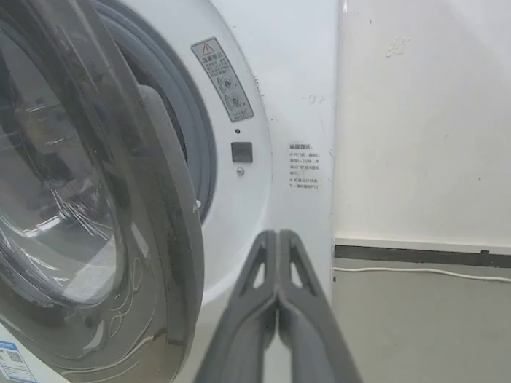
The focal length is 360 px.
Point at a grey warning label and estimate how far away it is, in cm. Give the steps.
Location: (208, 49)
Edge pixels: (202, 41), (245, 119)
Apparent size = √((245 - 202)² + (119 - 41)²) = 89 px
Physical size ≈ 8.2 cm
Distance = focal length · physical size / apparent size = 360 · 8.2 / 89 = 33.2 cm
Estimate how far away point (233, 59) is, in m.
0.338
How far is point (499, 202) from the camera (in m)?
0.869
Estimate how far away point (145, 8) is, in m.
0.333
